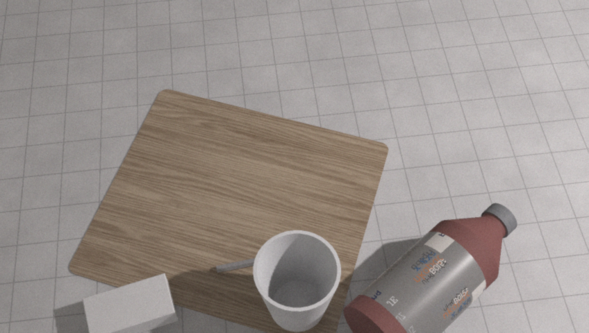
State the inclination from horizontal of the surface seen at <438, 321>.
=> 57 deg.
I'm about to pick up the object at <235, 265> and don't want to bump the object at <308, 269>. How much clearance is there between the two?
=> 2 centimeters.
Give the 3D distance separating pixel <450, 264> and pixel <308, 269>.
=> 12 centimeters.
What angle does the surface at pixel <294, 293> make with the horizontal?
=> 0 deg.
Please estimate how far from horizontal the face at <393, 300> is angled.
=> 9 deg.
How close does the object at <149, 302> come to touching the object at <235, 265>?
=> 4 centimeters.
